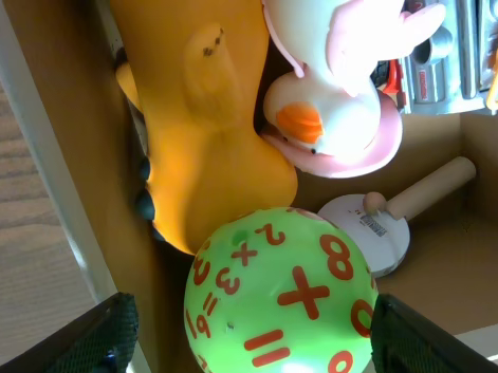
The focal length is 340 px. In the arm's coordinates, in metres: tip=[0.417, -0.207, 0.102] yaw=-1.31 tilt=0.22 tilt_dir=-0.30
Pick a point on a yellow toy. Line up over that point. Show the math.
Yellow toy: at (222, 175)
Spot straight below the gripper: (244, 312)
Gap right in the image ~ -0.004 m
Gap up in the image ~ 0.028 m
Image right, in the arm's axes = (cos(yaw), sin(yaw)) = (cos(-1.31), sin(-1.31)) = (0.258, -0.966)
Image up, in the arm's axes = (-sin(yaw), cos(yaw)) = (0.966, 0.258)
Move = gap right * image right + gap up * image up = -0.004 * (0.258, -0.966) + 0.028 * (0.966, 0.258) = (0.026, 0.011) m
New position = tip + move = (0.417, -0.207) + (0.026, 0.011) = (0.443, -0.196) m
Distance to move = sqrt(0.026**2 + 0.011**2) = 0.028 m
Lined up before the move (within 0.02 m)? 0.028 >= 0.02, so no
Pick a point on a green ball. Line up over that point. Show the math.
Green ball: at (281, 294)
Spot straight below the gripper: (244, 312)
Gap right in the image ~ 0.010 m
Gap up in the image ~ 0.007 m
Image right, in the arm's axes = (cos(yaw), sin(yaw)) = (cos(-1.31), sin(-1.31)) = (0.258, -0.966)
Image up, in the arm's axes = (-sin(yaw), cos(yaw)) = (0.966, 0.258)
Move = gap right * image right + gap up * image up = 0.010 * (0.258, -0.966) + 0.007 * (0.966, 0.258) = (0.009, -0.008) m
New position = tip + move = (0.417, -0.207) + (0.009, -0.008) = (0.426, -0.215) m
Distance to move = sqrt(0.009**2 + (-0.008)**2) = 0.012 m
Lined up before the move (within 0.02 m)? 0.012 < 0.02, so yes
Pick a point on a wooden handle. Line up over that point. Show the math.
Wooden handle: at (446, 180)
Spot straight below the gripper: (244, 312)
Gap right in the image ~ 0.121 m
Gap up in the image ~ 0.014 m
Image right, in the arm's axes = (cos(yaw), sin(yaw)) = (cos(-1.31), sin(-1.31)) = (0.258, -0.966)
Image up, in the arm's axes = (-sin(yaw), cos(yaw)) = (0.966, 0.258)
Move = gap right * image right + gap up * image up = 0.121 * (0.258, -0.966) + 0.014 * (0.966, 0.258) = (0.045, -0.113) m
New position = tip + move = (0.417, -0.207) + (0.045, -0.113) = (0.462, -0.320) m
Distance to move = sqrt(0.045**2 + (-0.113)**2) = 0.122 m
Lined up before the move (within 0.02 m)? 0.122 >= 0.02, so no
